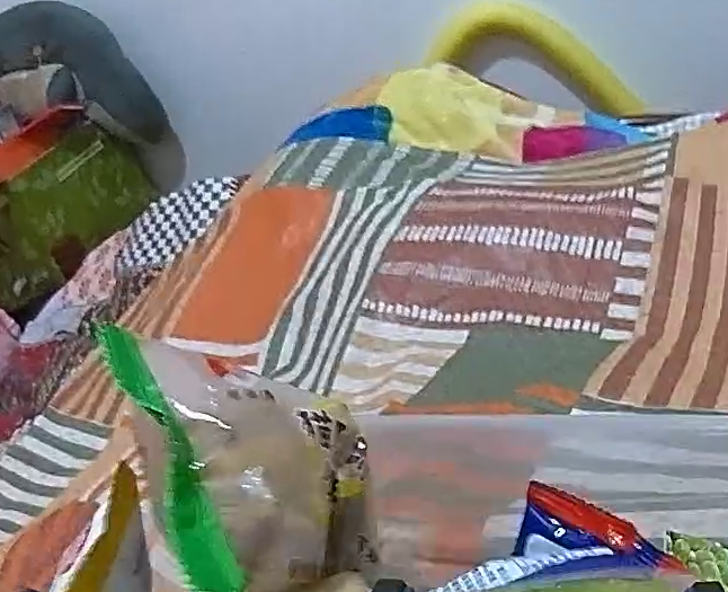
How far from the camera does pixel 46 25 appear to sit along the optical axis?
5.093ft

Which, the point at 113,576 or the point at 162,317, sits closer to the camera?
the point at 113,576

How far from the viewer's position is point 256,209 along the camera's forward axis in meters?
0.696

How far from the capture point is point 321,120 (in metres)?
0.793

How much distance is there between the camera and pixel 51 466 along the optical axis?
1.781ft

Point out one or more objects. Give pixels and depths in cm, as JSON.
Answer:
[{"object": "green seal", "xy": [198, 536], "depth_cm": 14.3}]

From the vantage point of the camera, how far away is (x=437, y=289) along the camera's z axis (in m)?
0.501

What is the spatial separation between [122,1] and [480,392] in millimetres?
1626

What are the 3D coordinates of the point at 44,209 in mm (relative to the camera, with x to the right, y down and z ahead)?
(-756, -229, 1511)

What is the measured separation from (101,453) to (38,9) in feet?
4.914

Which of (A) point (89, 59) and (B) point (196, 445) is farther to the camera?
(A) point (89, 59)

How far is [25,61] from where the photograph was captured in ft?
5.177

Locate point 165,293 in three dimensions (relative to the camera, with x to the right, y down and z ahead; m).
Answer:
(-0.200, -0.008, 0.680)

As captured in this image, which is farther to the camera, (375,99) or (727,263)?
(375,99)

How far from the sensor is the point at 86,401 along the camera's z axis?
1.974 feet

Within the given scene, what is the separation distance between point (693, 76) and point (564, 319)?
112.0 cm

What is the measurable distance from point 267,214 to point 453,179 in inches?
7.23

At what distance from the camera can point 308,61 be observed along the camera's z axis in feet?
5.162
